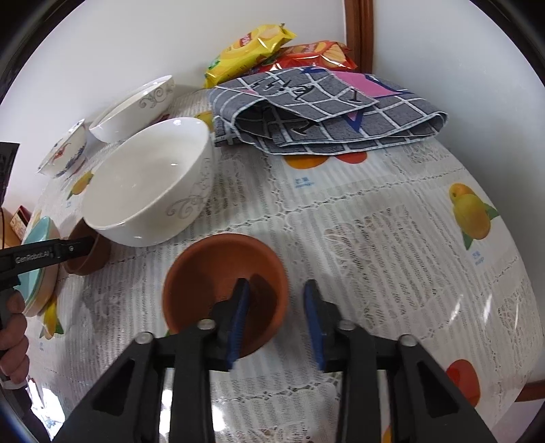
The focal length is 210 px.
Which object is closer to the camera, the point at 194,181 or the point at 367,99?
the point at 194,181

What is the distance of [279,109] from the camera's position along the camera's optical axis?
7.71 inches

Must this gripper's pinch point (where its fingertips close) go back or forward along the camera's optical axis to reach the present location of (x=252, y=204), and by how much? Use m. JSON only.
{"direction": "forward", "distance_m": 0.039}

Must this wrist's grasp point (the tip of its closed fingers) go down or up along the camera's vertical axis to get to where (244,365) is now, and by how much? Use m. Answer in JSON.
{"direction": "down", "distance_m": 0.041}

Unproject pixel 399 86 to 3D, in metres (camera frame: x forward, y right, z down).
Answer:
(0.205, 0.173, -0.206)

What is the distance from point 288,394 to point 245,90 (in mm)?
305

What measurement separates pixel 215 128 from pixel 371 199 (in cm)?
17.3

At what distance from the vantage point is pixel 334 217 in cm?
15.2

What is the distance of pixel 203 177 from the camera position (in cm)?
12.8

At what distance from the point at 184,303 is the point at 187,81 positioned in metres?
0.496

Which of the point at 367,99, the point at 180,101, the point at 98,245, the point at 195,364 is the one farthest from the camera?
the point at 180,101

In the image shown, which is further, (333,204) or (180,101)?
(180,101)

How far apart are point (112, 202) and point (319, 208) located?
0.583 ft

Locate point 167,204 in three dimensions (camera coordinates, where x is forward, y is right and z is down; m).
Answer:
(0.109, -0.063, -0.016)

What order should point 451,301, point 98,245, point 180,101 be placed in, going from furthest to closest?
point 180,101 > point 98,245 > point 451,301

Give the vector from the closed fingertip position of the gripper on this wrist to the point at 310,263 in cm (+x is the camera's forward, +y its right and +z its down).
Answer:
(0.6, 2.1, -1.6)

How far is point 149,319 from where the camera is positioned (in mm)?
124

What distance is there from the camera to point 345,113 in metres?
0.190

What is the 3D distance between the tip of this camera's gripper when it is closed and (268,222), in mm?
52

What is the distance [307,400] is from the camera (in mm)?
90

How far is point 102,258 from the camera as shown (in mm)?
145

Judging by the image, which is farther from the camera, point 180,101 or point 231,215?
point 180,101

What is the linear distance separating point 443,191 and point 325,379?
19.1 centimetres

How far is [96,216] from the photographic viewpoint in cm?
11.5

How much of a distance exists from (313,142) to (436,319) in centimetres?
17.2

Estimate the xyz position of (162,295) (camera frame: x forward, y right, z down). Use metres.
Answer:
(0.103, -0.065, 0.036)

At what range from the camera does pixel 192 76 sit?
361 mm
